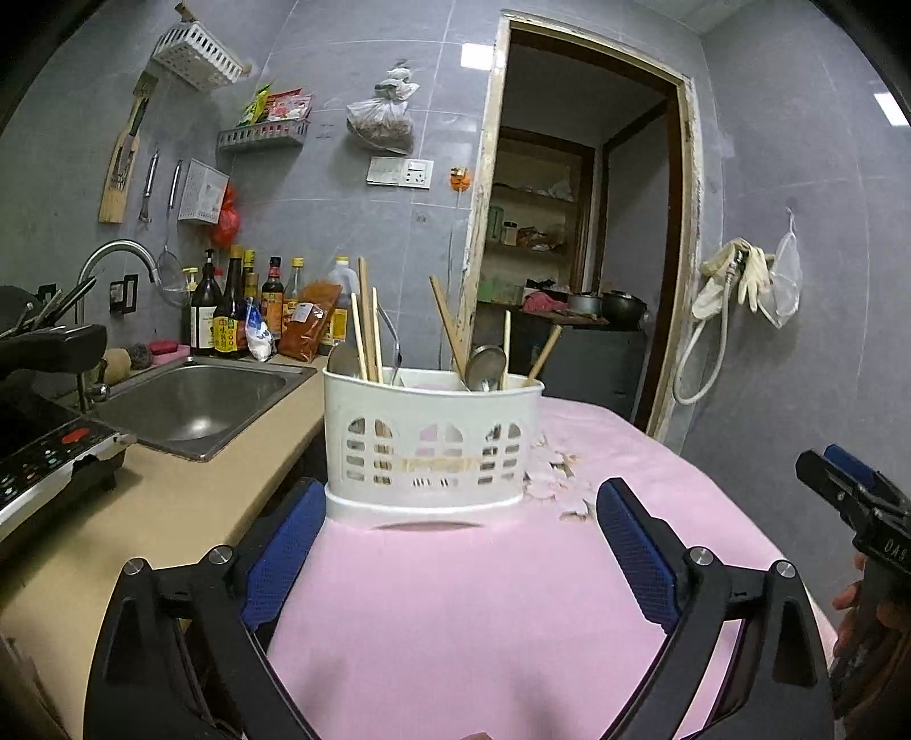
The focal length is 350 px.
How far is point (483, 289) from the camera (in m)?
2.029
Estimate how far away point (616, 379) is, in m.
1.401
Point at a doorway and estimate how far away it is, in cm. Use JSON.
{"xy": [548, 157], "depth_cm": 196.3}
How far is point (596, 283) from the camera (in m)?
1.964
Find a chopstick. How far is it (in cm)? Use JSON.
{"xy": [356, 314], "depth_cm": 30.6}
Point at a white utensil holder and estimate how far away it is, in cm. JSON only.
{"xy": [425, 448], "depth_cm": 26.2}
